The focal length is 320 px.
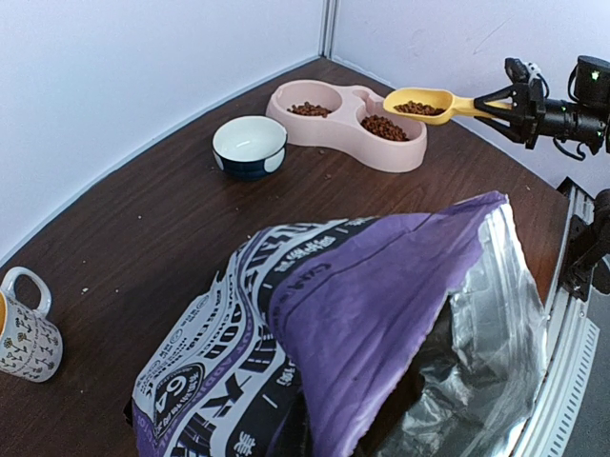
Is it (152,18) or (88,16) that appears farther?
(152,18)

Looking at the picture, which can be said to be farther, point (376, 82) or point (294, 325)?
point (376, 82)

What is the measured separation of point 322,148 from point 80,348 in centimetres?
49.1

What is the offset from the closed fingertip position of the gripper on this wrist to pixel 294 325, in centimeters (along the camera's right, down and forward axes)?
(-0.7, -2.5, 0.9)

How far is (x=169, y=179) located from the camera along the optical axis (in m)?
0.486

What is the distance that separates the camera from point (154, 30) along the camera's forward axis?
41.7 centimetres

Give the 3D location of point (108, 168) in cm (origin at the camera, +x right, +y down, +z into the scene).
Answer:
(-37.5, -12.7, 49.5)

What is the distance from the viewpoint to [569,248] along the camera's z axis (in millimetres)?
457

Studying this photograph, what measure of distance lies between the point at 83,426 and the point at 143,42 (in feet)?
1.874

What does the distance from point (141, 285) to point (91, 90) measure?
326 millimetres

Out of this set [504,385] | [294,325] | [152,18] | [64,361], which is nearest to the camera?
[294,325]

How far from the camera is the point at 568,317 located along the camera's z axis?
39.1 cm

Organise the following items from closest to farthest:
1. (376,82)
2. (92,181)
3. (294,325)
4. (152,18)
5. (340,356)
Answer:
(340,356), (294,325), (152,18), (92,181), (376,82)

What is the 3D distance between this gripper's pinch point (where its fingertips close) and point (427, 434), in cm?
10.0

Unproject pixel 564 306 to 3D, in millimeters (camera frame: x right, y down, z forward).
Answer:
(407, 110, 403)

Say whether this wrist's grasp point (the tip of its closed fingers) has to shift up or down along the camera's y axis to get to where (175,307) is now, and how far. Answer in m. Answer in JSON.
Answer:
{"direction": "down", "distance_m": 0.034}

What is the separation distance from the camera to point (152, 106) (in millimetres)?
507

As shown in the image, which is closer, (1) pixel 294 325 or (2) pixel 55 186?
(1) pixel 294 325

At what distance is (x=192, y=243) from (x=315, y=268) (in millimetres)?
345

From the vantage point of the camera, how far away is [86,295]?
0.363 metres

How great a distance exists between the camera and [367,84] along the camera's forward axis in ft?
2.275

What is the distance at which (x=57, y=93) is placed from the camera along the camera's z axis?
346mm

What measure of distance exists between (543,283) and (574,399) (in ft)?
0.637

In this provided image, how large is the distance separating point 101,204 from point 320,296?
0.500 m

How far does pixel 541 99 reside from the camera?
0.321 m

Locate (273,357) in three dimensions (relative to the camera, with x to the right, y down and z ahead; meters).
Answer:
(-0.015, 0.044, 0.113)

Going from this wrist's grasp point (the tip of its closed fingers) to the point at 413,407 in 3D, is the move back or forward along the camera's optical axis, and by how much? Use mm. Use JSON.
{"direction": "forward", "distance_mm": 66}
